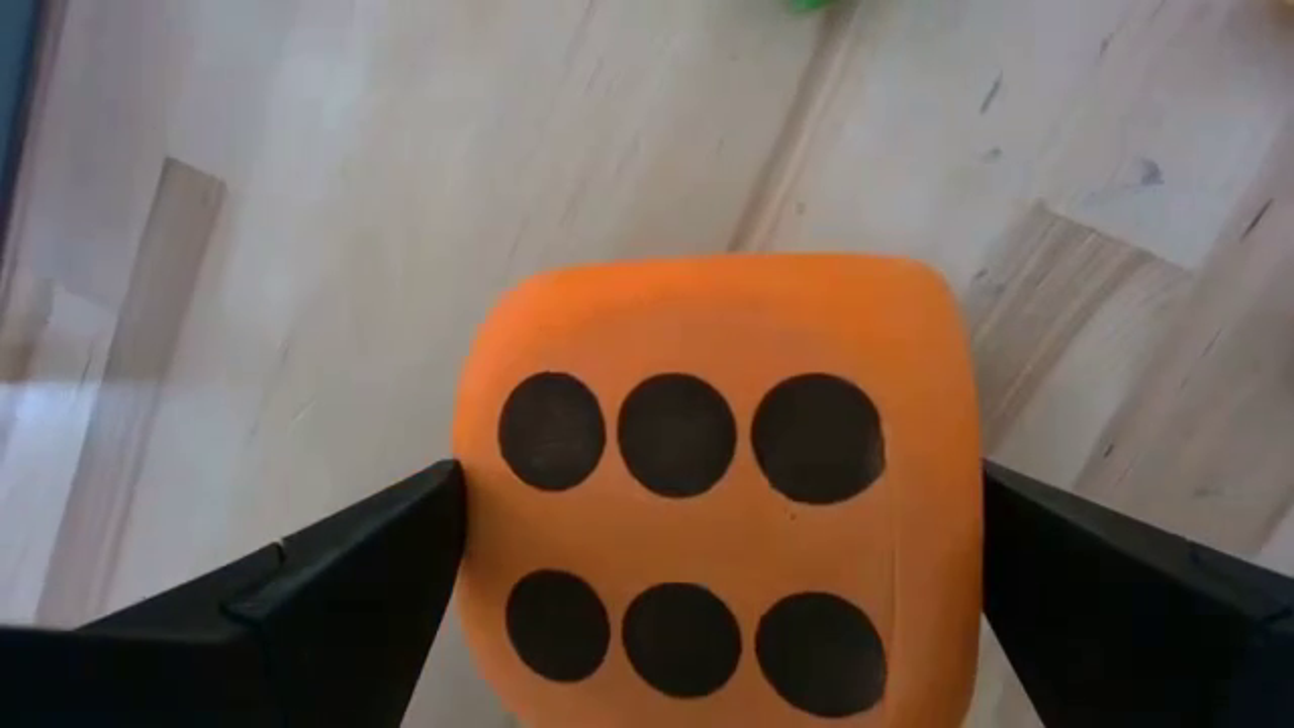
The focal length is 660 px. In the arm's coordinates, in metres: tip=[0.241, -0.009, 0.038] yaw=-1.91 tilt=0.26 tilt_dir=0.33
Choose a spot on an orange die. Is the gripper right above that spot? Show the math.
Orange die: at (712, 484)
Where the gripper would land: (713, 485)
Error right in the picture ≈ 0.001 m
Error up in the picture ≈ 0.006 m
Picture right, in the arm's axes = (cos(yaw), sin(yaw)) = (cos(-1.91), sin(-1.91)) = (-0.333, -0.943)
Picture up, in the arm's axes = (-sin(yaw), cos(yaw)) = (0.943, -0.333)
Move = error right × picture right + error up × picture up = 0.001 × (-0.333, -0.943) + 0.006 × (0.943, -0.333) = (0.005, -0.003) m
Goal = tip + move = (0.241, -0.009) + (0.005, -0.003) = (0.246, -0.012) m
Distance to move = √(0.005² + (-0.003)²) = 0.006 m
Lined up (within 0.02 m)? 0.006 < 0.02, so yes
